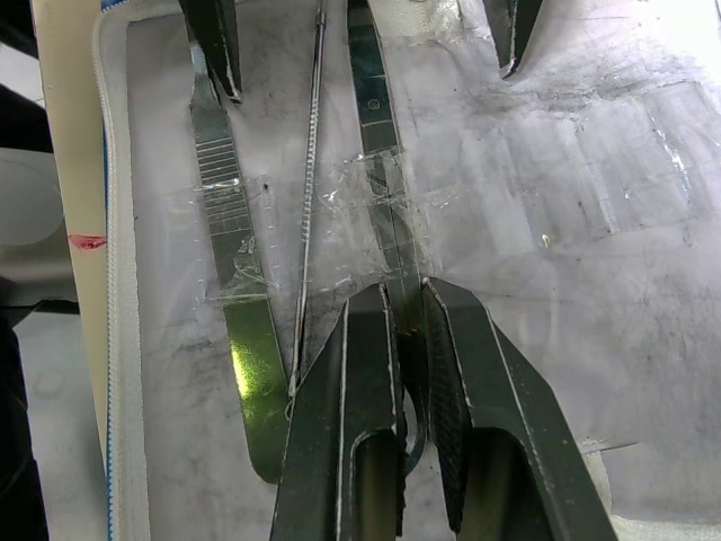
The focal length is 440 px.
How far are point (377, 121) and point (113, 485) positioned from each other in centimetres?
10.5

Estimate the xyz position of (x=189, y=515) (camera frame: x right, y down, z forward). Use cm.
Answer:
(-3.6, 5.2, 9.2)

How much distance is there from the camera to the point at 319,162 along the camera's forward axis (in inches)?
4.57

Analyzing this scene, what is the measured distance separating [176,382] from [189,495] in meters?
0.024

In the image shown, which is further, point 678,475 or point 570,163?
point 570,163

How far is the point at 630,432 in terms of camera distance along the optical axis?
99 millimetres

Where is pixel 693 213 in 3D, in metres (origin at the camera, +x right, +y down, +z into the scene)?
(0.087, -0.014, 0.114)

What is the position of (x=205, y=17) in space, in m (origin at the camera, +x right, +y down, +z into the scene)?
(-0.037, -0.060, 0.105)

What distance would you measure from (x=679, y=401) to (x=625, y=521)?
3.0 cm

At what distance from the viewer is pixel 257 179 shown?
0.383 ft

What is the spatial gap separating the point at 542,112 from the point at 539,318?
58 mm

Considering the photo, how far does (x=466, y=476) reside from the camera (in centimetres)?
6.2

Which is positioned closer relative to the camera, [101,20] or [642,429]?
[642,429]

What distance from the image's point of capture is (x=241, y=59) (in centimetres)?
12.5

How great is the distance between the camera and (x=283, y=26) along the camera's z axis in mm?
128

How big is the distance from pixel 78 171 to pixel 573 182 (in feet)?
0.434

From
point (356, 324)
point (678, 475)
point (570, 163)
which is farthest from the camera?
point (570, 163)

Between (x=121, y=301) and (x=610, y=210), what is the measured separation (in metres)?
0.124

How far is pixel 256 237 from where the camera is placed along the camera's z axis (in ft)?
0.362

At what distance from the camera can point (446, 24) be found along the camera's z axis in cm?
12.9

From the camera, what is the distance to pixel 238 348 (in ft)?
0.329

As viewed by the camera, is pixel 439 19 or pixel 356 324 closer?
pixel 356 324

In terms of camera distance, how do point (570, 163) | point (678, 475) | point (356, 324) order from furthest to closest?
point (570, 163), point (678, 475), point (356, 324)
